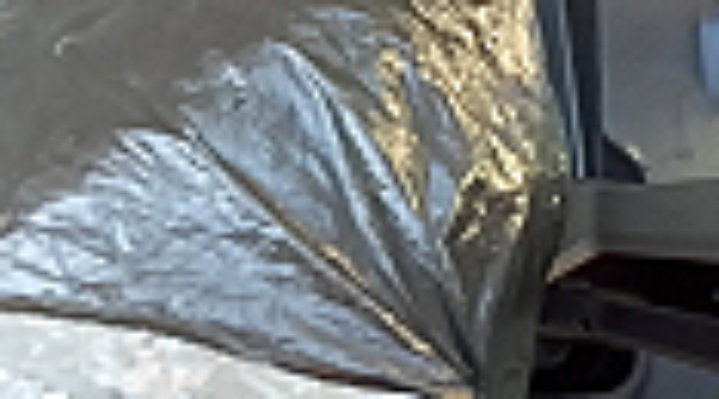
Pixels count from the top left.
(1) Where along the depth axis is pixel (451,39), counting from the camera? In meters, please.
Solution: 0.173
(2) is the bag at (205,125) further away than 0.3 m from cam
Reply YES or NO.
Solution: NO.
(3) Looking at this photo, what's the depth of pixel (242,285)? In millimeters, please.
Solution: 142
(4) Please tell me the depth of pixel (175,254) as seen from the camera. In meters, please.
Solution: 0.147
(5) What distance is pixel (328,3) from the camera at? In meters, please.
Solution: 0.166
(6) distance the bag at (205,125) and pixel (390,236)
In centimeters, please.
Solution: 5.8
